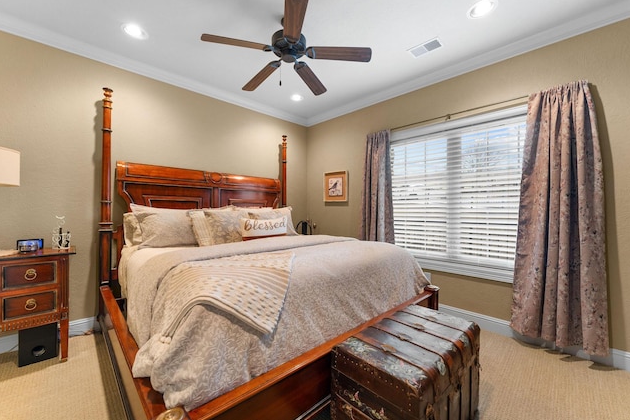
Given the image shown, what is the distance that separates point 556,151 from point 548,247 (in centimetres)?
80

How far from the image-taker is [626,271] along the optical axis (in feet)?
6.67

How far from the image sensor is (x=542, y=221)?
2258 mm

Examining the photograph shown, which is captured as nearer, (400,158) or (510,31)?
(510,31)

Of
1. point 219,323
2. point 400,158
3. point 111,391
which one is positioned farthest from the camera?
point 400,158

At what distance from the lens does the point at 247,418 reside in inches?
43.2

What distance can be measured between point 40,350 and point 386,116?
412 centimetres

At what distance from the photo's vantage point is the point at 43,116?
2.39 meters

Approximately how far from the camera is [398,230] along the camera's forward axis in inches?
137

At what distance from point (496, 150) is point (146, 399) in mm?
3256

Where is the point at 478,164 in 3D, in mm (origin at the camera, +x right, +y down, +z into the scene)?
(1707, -475, 2805)

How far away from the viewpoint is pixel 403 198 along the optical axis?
3432 millimetres

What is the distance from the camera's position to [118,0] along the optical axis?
2.01m

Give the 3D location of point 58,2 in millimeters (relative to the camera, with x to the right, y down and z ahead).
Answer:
(-1957, -1583, 2028)

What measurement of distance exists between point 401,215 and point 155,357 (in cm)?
300

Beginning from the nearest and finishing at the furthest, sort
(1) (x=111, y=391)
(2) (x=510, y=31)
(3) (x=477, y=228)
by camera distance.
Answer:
(1) (x=111, y=391)
(2) (x=510, y=31)
(3) (x=477, y=228)

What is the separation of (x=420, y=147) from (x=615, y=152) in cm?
160

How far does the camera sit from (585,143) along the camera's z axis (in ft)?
6.96

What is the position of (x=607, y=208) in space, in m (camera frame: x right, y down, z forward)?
(2.28, -0.01, 2.10)

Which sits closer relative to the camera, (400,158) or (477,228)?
(477,228)

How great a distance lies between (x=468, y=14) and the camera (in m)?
2.13

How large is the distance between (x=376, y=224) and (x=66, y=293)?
10.2 ft

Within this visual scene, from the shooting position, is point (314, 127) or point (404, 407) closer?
point (404, 407)
